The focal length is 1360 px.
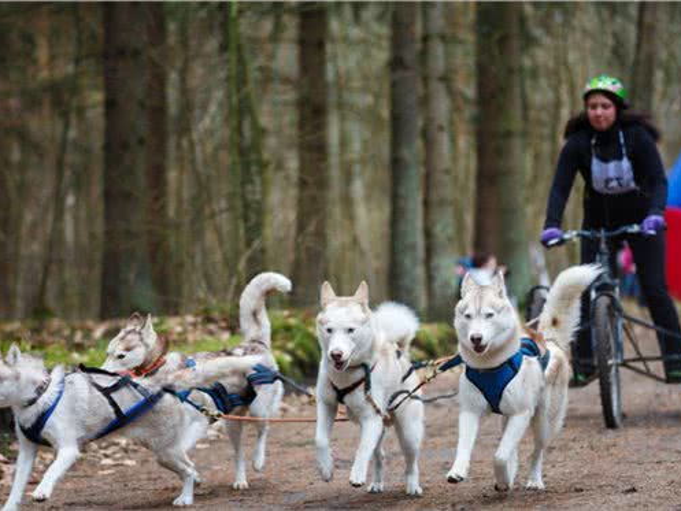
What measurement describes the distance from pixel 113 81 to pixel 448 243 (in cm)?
532

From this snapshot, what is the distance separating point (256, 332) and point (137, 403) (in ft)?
4.14

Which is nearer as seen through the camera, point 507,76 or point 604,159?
point 604,159

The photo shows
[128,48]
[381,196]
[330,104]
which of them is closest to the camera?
[128,48]

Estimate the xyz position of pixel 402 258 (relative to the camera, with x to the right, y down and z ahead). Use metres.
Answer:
(0.85, 0.04, 18.74)

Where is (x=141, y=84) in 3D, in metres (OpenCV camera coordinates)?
(-2.64, -2.27, 18.05)

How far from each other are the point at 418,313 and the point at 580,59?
15.8 m

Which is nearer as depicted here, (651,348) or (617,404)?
(617,404)

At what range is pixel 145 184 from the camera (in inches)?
722

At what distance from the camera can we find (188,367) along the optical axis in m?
7.95

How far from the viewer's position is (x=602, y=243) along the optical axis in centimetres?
1016

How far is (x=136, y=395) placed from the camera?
7.49 meters

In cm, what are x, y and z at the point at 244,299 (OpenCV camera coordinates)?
(-59, 27, 842)

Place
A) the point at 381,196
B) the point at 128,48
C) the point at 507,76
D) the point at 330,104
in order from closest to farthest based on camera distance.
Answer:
the point at 128,48 < the point at 507,76 < the point at 330,104 < the point at 381,196

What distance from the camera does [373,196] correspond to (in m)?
38.1

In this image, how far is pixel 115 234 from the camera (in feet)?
60.3

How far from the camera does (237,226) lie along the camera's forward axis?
18.3 metres

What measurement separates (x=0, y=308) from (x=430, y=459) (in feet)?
58.6

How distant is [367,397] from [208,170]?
20.5m

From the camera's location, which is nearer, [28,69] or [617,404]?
[617,404]

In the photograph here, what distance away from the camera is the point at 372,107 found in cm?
2810

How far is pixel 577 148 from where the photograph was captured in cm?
1041

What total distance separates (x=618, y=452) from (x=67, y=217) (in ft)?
94.8
